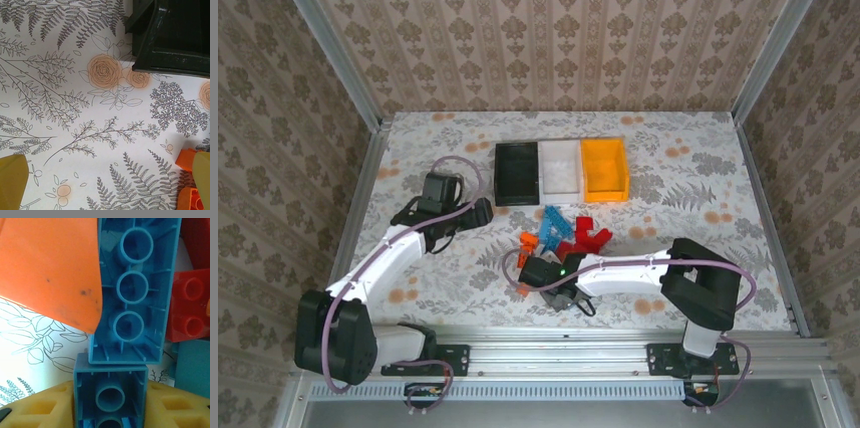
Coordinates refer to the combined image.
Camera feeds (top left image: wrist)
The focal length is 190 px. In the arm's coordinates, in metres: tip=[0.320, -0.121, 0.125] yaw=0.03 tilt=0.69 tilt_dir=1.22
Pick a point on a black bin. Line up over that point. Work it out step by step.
Black bin: at (184, 62)
Where the gripper would land: (78, 144)
Offset right in the image ≈ 0.105 m
Offset up in the image ≈ 0.082 m
Image right, in the arm's axes = (cos(yaw), sin(yaw)) = (cos(0.03), sin(0.03)) = (1.000, 0.030)
Image up, in the arm's axes = (-sin(yaw), cos(yaw)) = (-0.030, 1.000)
Move = offset right × image right + offset up × image up = 0.105 × (1.000, 0.030) + 0.082 × (-0.030, 1.000) = (0.103, 0.085) m
New position = tip + move = (0.320, -0.121) + (0.103, 0.085) = (0.423, -0.036) m
Length of the move = √(0.103² + 0.085²) = 0.134 m
Lined up before the move (within 0.02 m)? 0.134 ≥ 0.02, so no
